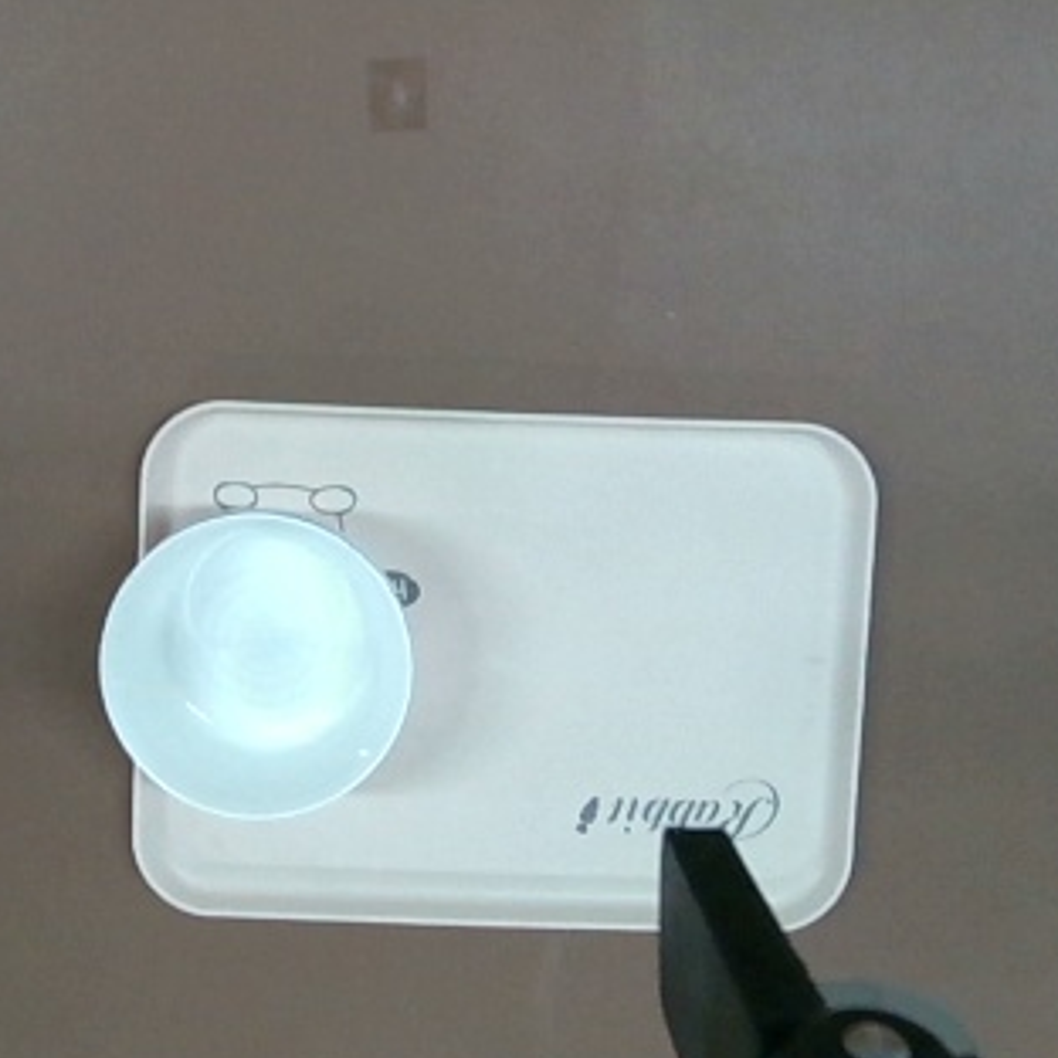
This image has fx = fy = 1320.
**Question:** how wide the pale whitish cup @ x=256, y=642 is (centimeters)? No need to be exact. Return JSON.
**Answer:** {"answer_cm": 12}

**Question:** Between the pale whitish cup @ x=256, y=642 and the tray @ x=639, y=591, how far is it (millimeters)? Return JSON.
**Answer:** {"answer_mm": 162}

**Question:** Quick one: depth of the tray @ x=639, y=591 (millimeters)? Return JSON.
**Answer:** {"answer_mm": 555}

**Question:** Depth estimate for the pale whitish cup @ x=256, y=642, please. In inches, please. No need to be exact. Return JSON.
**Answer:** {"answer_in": 21}

